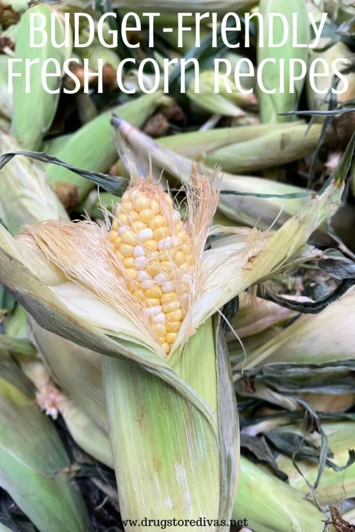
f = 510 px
**Distance from camera to the green husk at [38, 98] minus distance to the partially shucked corn at [154, 255]: what is it? (in cm) Number only.**
18.3

**How far into the scene is the spot at [181, 326], counting from the camera? (in cm) Number only.**
30.4

**Estimate the camera's range to the spot at [350, 386]. (in cm) Number only.**
37.3

**Does the spot at [91, 40] appear closer to the camera than the spot at [334, 135] in this picture?**
Nope.

**Judging from the image, how far is the spot at [91, 40] from the partially shucked corn at [154, 255]? (in cm) Number only.**
32.5

